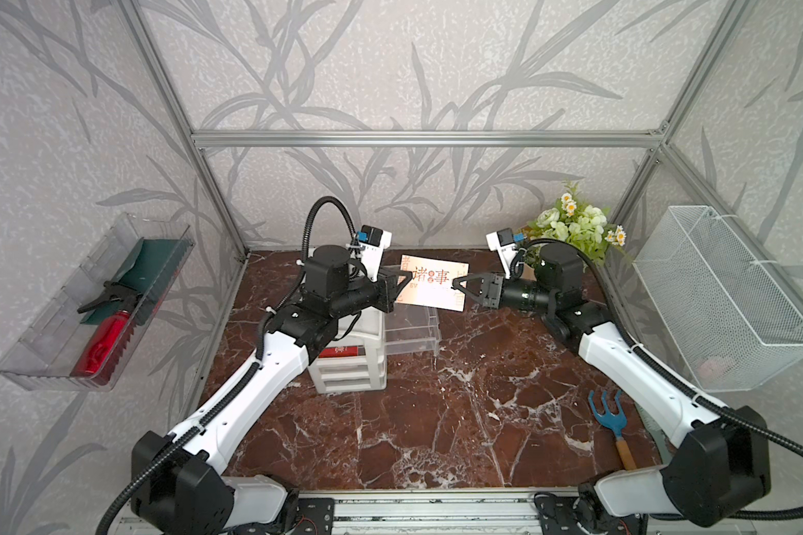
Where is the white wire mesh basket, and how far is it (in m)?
(743, 331), 0.619 m
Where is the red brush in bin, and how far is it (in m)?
(105, 343), 0.598 m
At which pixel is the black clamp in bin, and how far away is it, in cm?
(114, 292), 67.2 cm
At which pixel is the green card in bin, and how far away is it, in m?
(160, 263), 0.698 m
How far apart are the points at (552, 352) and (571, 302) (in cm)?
41.6
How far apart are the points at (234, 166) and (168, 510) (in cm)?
86.3
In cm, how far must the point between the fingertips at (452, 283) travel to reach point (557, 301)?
20.0
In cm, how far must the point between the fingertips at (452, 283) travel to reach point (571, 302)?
21.5
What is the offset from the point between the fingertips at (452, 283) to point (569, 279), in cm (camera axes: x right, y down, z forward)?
16.7, -0.6, -14.1
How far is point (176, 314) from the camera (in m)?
0.942
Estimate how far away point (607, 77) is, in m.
0.873
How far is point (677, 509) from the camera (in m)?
0.464
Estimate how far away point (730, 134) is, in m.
0.796
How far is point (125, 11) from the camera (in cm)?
73.4
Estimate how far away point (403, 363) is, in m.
0.974
